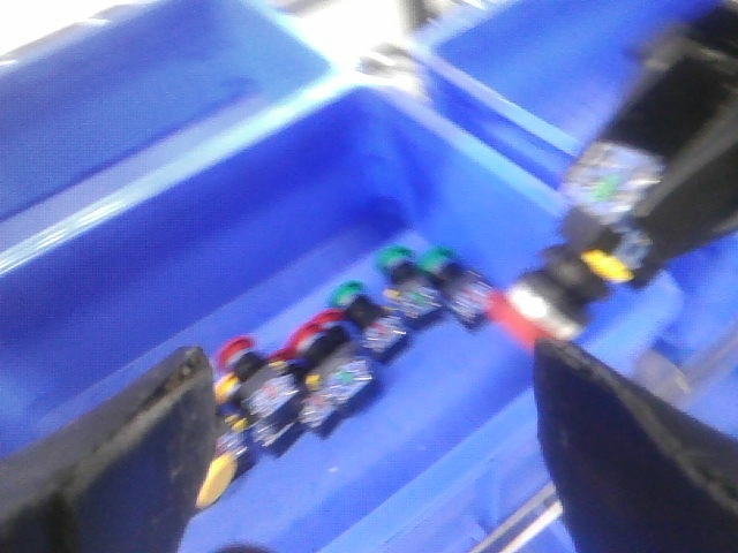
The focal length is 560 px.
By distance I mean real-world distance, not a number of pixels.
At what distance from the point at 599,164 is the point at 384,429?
12.75 inches

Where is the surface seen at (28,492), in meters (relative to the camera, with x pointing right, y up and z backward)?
(-0.036, -0.026, -0.060)

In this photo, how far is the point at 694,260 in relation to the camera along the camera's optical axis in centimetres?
37.0

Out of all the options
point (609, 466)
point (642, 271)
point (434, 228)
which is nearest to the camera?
point (609, 466)

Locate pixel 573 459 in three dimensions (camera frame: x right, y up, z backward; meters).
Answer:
(0.034, -0.035, -0.095)

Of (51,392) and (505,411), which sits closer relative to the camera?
(505,411)

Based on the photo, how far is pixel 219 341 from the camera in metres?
0.53

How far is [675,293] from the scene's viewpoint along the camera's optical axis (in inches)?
12.42

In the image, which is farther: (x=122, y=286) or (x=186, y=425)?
(x=122, y=286)

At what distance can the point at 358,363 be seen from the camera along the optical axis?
43.8 cm

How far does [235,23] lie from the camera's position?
698 millimetres

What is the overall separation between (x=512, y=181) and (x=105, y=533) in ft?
1.16

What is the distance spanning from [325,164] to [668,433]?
1.549 feet

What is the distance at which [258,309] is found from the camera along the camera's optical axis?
0.55 m

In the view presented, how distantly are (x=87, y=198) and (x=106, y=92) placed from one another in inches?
5.20

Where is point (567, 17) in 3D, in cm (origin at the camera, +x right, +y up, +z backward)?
(20.6, 24.3, -59.5)

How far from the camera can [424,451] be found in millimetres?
442

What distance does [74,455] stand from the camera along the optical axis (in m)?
0.07

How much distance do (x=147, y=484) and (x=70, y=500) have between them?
0.02m

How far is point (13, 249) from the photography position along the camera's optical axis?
0.42m

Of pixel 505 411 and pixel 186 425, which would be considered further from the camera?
pixel 505 411

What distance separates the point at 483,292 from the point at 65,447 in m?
0.44

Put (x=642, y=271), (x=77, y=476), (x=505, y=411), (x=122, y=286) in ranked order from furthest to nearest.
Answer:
(x=122, y=286), (x=505, y=411), (x=642, y=271), (x=77, y=476)
